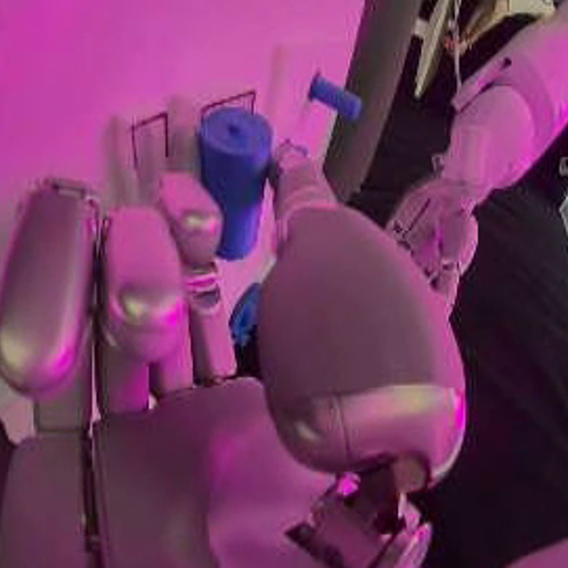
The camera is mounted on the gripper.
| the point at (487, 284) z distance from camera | 117 centimeters |
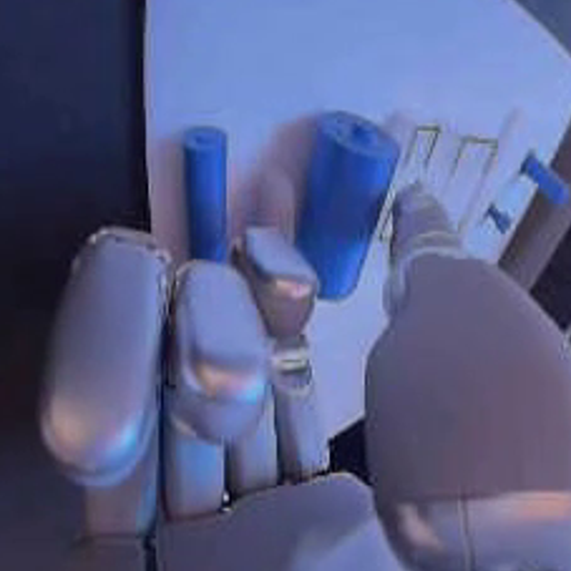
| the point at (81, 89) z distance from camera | 8 centimeters |
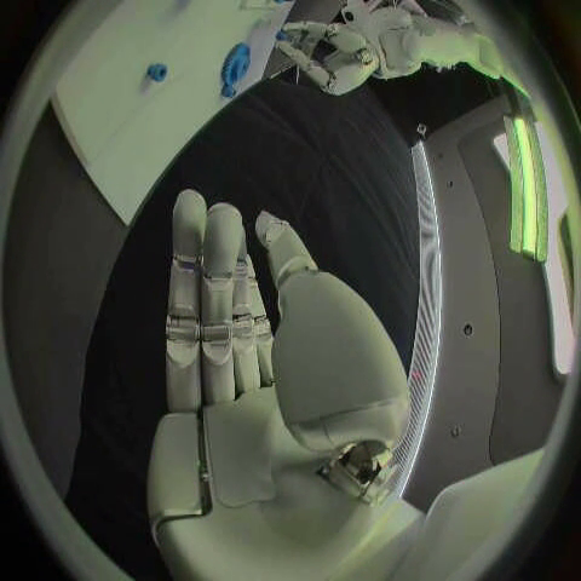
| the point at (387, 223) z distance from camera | 110 centimeters |
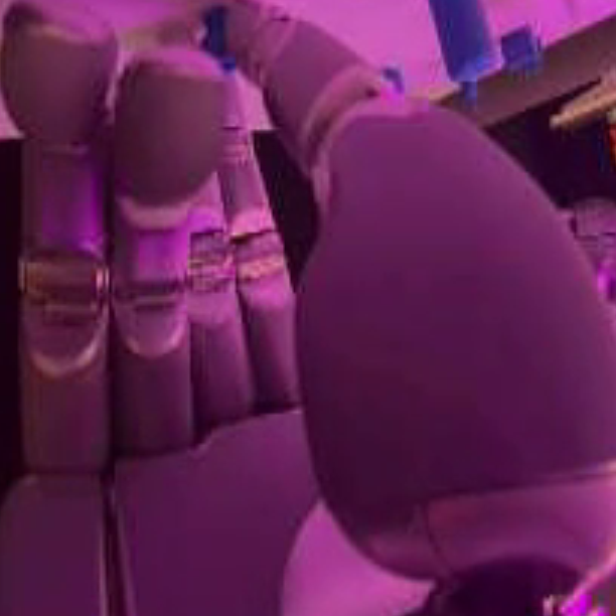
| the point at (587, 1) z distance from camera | 19 centimeters |
